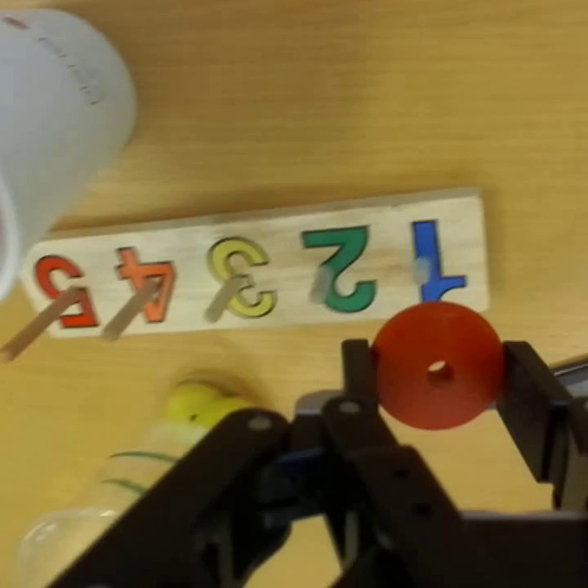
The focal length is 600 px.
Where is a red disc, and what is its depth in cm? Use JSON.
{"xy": [437, 344], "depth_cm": 15.6}
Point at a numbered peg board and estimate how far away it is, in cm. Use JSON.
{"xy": [361, 238], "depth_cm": 24.8}
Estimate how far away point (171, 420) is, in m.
0.323
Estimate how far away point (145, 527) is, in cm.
9.0
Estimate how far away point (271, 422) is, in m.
0.118
